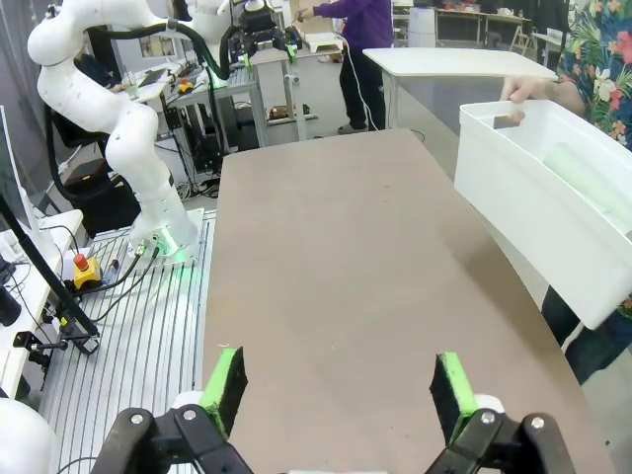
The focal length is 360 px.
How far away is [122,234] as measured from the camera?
105.7 cm

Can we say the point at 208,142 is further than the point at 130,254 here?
Yes

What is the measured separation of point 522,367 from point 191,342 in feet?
2.214

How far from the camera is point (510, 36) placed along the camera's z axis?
5.198m

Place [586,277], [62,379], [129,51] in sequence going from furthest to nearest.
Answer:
[129,51] > [62,379] > [586,277]

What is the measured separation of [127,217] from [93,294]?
4.979 feet

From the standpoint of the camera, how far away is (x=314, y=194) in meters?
0.865

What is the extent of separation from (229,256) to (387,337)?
37.1 centimetres

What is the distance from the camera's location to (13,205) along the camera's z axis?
722 mm

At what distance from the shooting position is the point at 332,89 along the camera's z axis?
382.4 centimetres

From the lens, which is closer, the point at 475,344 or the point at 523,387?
the point at 523,387

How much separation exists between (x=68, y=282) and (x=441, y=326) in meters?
1.017

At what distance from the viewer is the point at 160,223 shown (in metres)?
0.905

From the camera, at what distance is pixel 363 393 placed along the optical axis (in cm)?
49.2

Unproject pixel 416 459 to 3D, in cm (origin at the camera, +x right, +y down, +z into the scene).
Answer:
(13.5, 28.4, 40.8)

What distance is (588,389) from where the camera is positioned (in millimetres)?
1188

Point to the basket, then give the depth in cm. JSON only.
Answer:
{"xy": [538, 211], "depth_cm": 42.9}

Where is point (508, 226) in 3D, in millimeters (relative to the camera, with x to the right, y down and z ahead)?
(303, -37, 502)
